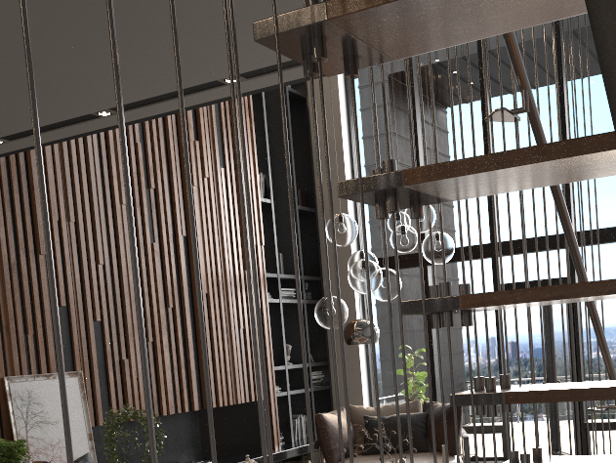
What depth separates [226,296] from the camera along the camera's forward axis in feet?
28.0

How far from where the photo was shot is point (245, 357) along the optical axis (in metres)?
8.67

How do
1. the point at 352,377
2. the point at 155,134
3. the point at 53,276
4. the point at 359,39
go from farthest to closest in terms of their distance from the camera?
the point at 352,377
the point at 155,134
the point at 359,39
the point at 53,276

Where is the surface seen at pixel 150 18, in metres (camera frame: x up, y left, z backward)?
(0.71, 0.53, -3.21)

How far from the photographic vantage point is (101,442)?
685 cm

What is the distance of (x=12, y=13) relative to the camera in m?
3.11

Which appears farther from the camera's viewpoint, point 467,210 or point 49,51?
point 49,51

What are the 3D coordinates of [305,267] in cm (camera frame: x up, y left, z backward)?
(-44, 3, -1061)

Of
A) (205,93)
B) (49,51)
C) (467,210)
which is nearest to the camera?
(467,210)

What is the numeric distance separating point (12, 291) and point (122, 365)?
118 cm

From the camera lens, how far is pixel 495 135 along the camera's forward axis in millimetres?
9809

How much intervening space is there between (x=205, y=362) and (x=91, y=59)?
8.81ft

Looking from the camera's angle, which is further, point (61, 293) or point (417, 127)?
point (417, 127)

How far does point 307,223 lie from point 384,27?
919 centimetres

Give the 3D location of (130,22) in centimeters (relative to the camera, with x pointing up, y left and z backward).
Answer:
(70, 61, -324)

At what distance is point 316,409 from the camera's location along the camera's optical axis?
34.0 ft

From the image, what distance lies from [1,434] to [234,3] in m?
4.13

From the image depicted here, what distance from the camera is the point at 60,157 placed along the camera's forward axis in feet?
23.0

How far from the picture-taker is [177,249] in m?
8.04

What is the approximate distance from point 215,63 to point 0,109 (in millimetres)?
1101

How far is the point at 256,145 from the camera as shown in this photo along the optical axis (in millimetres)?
9941

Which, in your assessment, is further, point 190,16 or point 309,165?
point 309,165

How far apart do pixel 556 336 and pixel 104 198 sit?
5.24 meters
